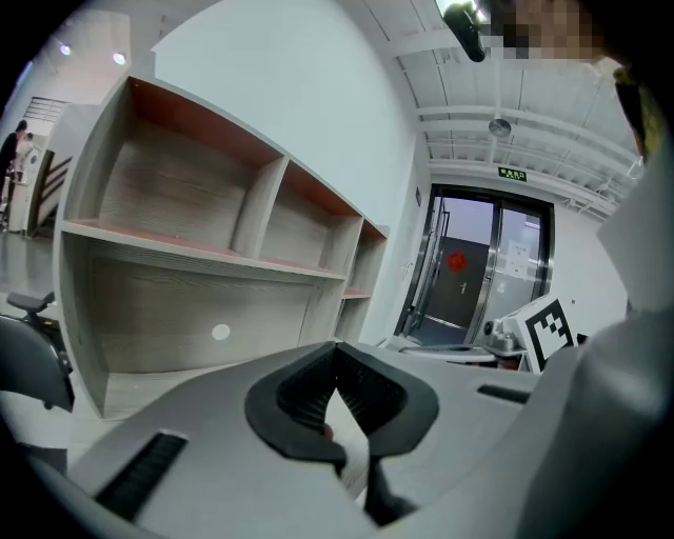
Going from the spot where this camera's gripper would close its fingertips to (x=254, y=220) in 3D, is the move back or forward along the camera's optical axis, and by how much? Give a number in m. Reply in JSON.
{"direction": "forward", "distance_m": 0.177}

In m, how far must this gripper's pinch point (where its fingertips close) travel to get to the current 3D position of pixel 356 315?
0.661

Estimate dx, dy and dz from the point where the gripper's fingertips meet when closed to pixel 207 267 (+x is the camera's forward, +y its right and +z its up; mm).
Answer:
(185, -288, 53)

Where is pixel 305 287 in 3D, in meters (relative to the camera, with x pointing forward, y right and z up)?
(0.564, -0.106, -0.073)

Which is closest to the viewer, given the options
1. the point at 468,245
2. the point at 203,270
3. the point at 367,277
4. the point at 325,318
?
the point at 203,270

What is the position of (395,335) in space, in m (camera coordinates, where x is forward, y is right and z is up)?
(2.194, 0.904, -1.020)

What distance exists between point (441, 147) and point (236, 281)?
255.2 cm

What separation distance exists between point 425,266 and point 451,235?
2.518 ft

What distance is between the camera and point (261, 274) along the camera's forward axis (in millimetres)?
405

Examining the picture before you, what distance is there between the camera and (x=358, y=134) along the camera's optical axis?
571mm

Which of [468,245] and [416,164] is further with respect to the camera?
[468,245]

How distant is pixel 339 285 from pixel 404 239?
4.212ft

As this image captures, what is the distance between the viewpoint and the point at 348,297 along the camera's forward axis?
0.550 metres

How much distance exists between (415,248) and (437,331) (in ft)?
5.076

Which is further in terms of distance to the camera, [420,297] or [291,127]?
[420,297]

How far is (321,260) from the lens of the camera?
580 millimetres

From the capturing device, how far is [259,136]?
208 millimetres

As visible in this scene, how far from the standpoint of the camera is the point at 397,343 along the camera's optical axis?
2035mm

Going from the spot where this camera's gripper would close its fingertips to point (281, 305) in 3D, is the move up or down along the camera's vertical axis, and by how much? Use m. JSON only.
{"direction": "down", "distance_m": 0.073}

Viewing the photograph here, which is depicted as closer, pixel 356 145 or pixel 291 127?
pixel 291 127

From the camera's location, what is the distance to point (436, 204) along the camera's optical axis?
2.159 m

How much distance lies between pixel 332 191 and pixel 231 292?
0.365 meters

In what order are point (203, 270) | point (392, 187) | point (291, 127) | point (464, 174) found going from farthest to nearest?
point (464, 174) → point (392, 187) → point (291, 127) → point (203, 270)

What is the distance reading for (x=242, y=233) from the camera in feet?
1.029

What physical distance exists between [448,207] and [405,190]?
5.816ft

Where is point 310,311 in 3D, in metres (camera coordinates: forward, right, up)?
(0.579, -0.095, -0.163)

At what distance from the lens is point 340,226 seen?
0.547m
